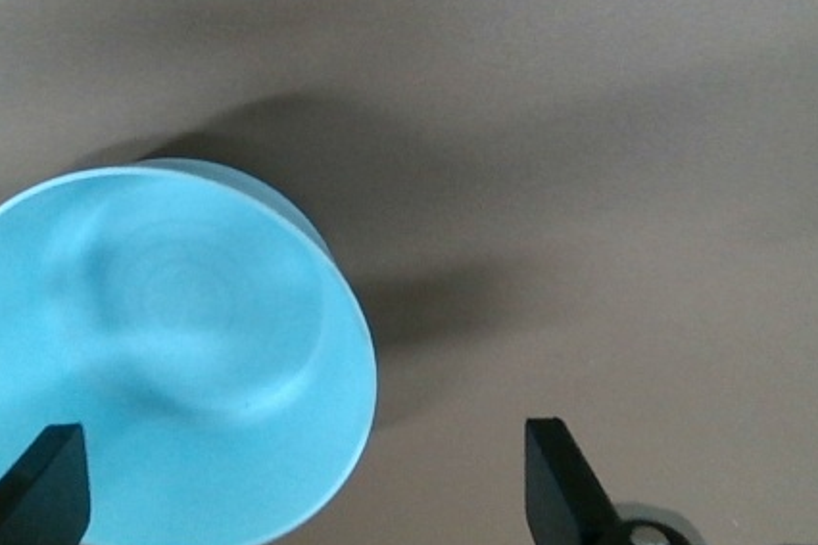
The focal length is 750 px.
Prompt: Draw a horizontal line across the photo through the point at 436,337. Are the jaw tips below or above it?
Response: below

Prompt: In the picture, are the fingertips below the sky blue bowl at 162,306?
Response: yes

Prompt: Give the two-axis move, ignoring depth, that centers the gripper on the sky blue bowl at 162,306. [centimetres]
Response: left by 5.2 centimeters; up by 0.5 centimeters

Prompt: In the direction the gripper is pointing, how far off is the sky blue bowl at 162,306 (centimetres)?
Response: about 8.0 centimeters

